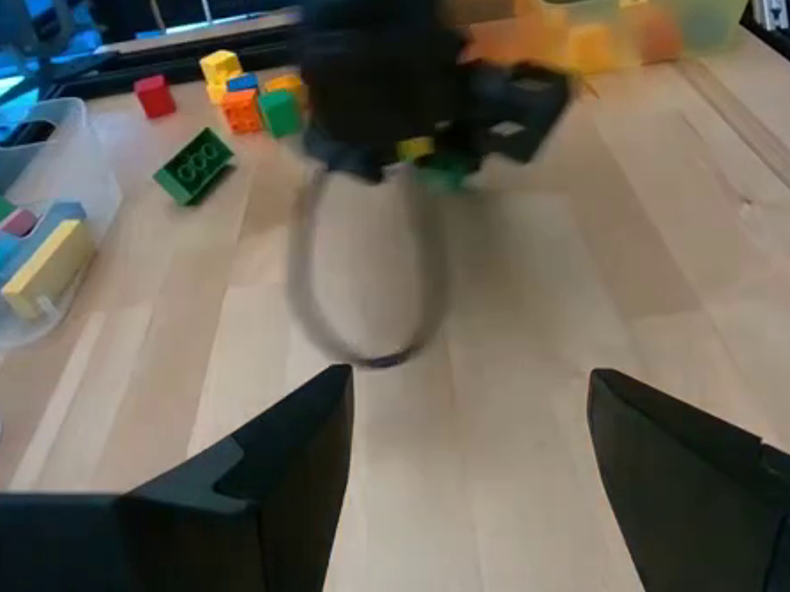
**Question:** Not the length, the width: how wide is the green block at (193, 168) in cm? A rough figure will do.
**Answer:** My estimate is 3 cm.

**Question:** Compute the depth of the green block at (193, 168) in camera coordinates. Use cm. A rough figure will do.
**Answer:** Estimated at 46 cm.

